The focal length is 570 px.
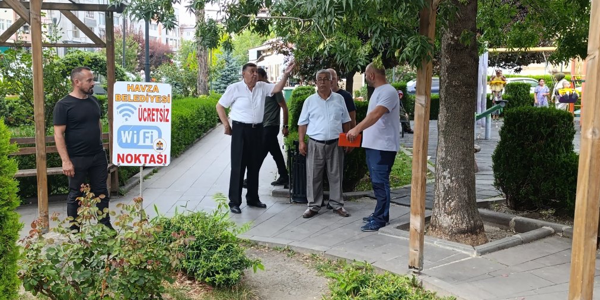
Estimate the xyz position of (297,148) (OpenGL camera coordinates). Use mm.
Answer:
(-31, 22, -8098)

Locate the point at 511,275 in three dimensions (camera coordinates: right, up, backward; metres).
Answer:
(1.81, -1.07, -4.93)

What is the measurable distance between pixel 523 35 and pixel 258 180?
12.9ft

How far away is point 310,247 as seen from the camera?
229 inches

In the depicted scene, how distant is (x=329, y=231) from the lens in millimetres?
6450

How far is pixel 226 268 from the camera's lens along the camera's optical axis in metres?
4.44

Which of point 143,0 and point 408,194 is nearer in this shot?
point 143,0

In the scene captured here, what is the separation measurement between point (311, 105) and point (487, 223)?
255 cm

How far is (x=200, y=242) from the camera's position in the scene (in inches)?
183

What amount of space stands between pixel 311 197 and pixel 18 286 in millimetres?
4521

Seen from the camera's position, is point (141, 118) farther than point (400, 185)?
No

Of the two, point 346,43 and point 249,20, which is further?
point 249,20

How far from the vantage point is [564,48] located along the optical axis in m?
6.52

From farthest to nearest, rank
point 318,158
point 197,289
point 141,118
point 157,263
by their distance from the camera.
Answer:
point 318,158
point 141,118
point 197,289
point 157,263

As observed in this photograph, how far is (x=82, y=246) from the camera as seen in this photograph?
3.61 m

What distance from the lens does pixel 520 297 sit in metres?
4.39

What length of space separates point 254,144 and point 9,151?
192 inches

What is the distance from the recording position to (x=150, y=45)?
67030 millimetres

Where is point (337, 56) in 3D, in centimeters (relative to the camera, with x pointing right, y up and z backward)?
(34, 87, -524)

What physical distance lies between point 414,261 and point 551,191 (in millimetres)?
2728

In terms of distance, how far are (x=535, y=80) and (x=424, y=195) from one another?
1147 inches

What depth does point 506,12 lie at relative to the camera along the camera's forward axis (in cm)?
752

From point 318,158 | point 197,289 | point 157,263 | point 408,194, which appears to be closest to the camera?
point 157,263
